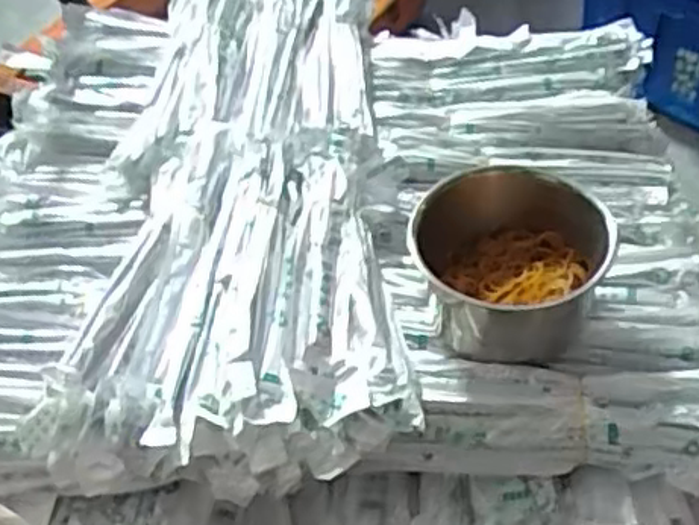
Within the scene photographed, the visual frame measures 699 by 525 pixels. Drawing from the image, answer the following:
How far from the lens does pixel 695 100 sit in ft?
4.29

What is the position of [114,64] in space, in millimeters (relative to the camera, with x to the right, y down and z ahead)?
(-224, -188, 853)

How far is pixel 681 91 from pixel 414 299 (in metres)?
0.85

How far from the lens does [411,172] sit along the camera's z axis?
75.3cm

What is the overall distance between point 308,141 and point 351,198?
2.71 inches

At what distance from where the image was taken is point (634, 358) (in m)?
0.61

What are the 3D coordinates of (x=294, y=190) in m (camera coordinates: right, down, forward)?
(-0.042, -0.055, 0.682)

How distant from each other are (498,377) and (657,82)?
35.96 inches

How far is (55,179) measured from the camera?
2.529 ft

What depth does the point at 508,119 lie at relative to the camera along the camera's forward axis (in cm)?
79.7

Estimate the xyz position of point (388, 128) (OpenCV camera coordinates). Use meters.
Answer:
(0.034, -0.116, 0.763)

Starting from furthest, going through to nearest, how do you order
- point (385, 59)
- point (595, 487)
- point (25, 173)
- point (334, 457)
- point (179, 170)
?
1. point (385, 59)
2. point (25, 173)
3. point (179, 170)
4. point (595, 487)
5. point (334, 457)

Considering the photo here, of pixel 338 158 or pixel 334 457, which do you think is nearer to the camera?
pixel 334 457

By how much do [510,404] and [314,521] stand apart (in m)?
0.15

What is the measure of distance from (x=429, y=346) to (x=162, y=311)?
18.4cm

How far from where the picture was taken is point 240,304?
590 mm

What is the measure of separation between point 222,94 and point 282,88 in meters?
0.06

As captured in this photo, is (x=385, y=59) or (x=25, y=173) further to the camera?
(x=385, y=59)

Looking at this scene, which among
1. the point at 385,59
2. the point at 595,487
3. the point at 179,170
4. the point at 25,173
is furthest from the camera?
the point at 385,59

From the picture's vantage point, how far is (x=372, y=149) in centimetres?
74.3

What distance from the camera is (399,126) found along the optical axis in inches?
30.37

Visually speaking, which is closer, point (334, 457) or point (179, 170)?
point (334, 457)

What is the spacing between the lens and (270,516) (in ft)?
1.92
